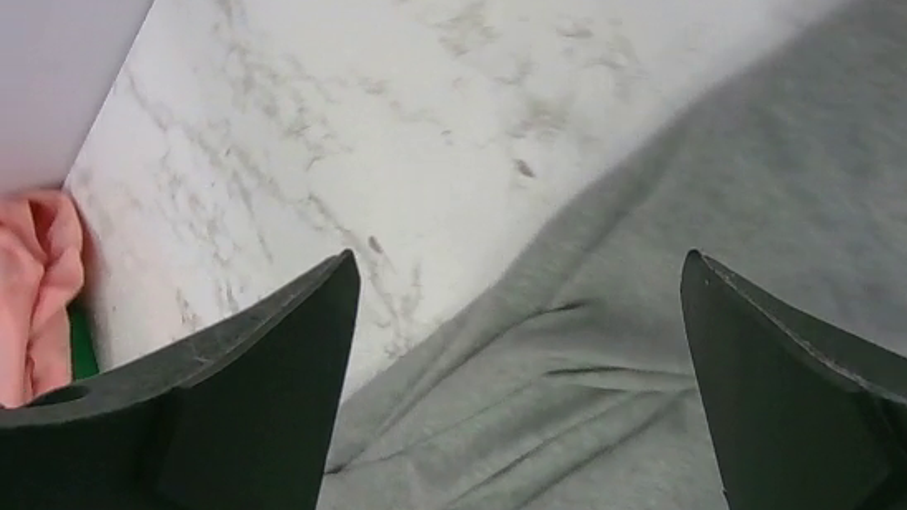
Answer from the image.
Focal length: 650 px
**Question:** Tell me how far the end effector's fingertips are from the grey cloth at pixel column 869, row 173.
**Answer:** Approx. 6.1 in.

